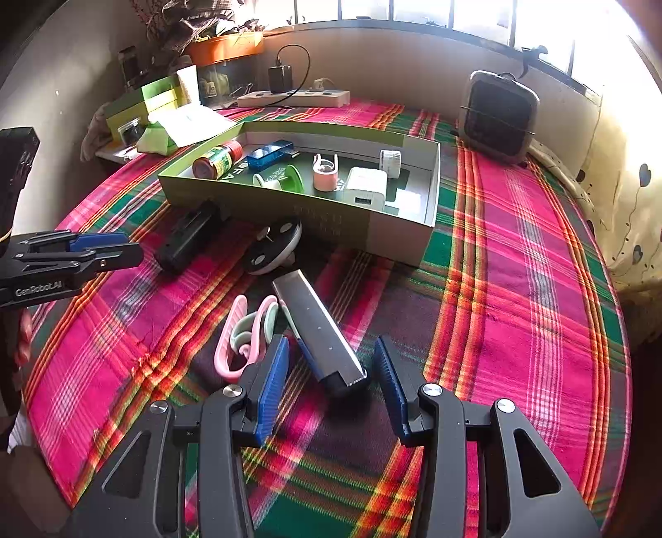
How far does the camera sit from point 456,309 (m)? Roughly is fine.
approximately 0.14 m
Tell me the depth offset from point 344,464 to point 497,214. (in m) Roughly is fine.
approximately 0.11 m
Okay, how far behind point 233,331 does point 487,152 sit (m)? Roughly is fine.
approximately 0.18 m
